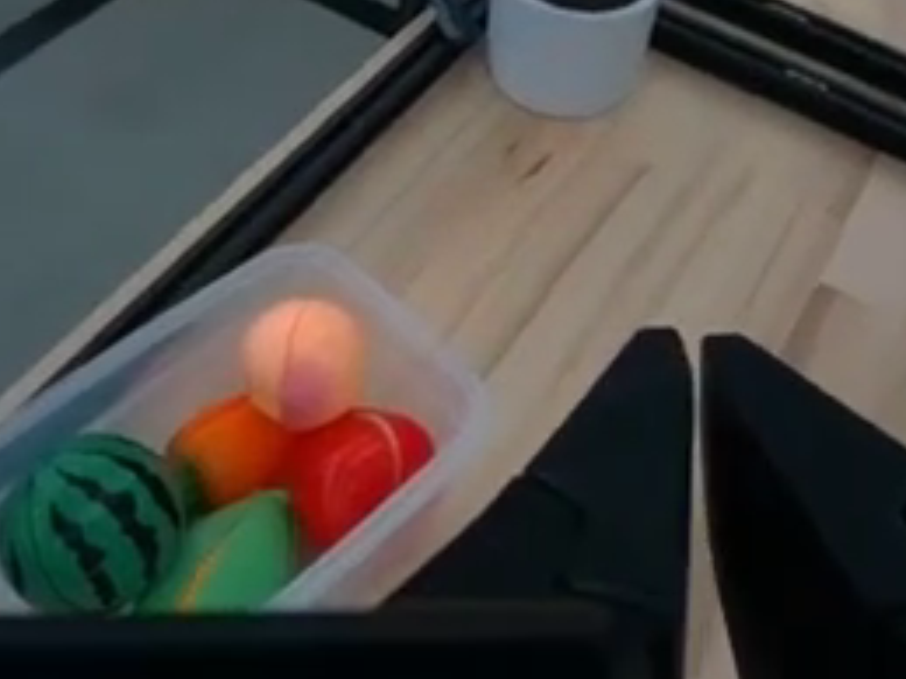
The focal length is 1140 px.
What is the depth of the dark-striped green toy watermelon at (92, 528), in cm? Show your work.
Real size: about 5.5 cm
Endpoints: (34, 469), (150, 586)
Apparent size = sqrt((150 - 34)^2 + (586 - 469)^2) = 165 px
Distance = focal length * real size / apparent size = 1140 * 5.5 / 165 = 38.0 cm
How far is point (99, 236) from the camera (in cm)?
162.6
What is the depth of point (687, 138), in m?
0.670
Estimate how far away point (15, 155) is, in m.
1.710
